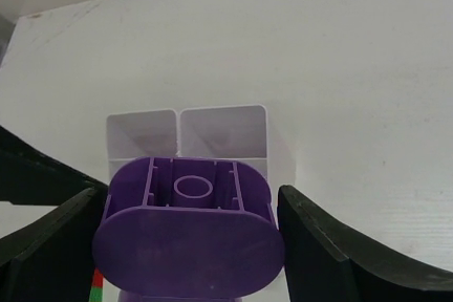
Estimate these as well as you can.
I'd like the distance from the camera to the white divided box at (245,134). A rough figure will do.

Close to 46 centimeters.

